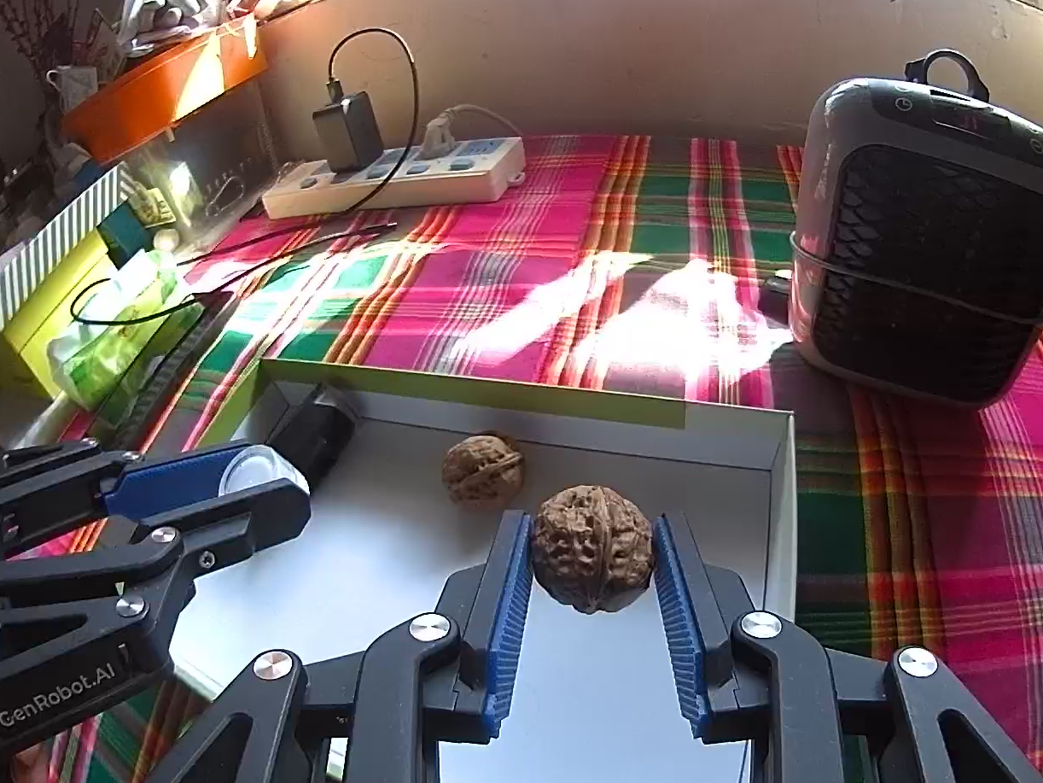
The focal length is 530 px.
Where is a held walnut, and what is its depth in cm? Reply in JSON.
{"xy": [591, 546], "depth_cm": 10.6}
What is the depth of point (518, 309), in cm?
27.6
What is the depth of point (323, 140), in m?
0.374
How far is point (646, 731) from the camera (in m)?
0.135
